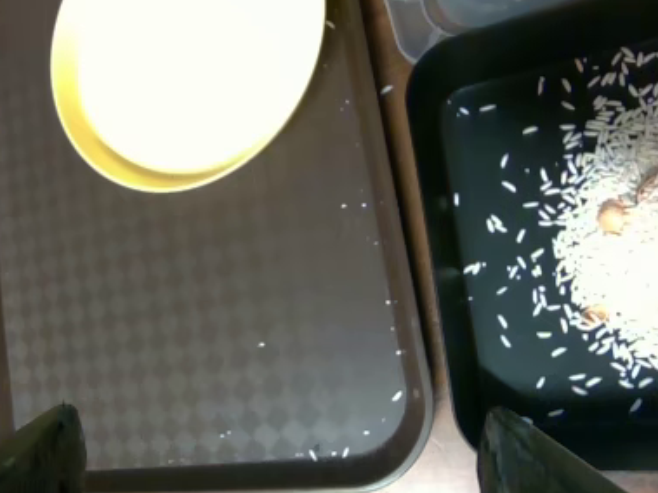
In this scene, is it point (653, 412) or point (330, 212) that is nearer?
point (653, 412)

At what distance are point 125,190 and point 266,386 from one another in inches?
5.95

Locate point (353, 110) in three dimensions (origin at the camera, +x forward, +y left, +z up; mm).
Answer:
(302, -12, 72)

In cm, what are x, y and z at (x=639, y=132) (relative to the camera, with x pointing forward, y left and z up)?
(26.0, -13.6, 5.0)

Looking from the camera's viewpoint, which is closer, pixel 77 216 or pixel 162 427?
pixel 162 427

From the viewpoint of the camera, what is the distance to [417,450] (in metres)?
0.277

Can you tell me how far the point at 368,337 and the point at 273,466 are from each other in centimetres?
9.0

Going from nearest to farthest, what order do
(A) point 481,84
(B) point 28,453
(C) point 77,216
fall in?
(B) point 28,453 → (A) point 481,84 → (C) point 77,216

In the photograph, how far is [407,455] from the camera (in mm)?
278

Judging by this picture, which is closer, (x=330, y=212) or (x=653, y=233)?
(x=653, y=233)

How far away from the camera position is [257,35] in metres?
0.320

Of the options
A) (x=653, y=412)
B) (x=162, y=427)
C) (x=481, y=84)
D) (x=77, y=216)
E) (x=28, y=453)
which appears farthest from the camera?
(x=77, y=216)

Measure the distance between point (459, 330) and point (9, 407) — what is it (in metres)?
0.303

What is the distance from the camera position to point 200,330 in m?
0.323

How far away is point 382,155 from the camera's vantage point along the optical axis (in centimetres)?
29.4

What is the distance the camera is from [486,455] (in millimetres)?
102

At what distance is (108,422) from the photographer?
1.117 feet

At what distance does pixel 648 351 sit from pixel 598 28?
0.140m

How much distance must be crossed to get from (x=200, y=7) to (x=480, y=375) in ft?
0.852

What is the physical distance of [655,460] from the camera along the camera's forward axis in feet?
0.769

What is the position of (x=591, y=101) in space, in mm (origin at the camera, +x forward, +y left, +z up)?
(267, -118, 66)

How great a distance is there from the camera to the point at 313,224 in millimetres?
306

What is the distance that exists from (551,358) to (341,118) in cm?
15.7
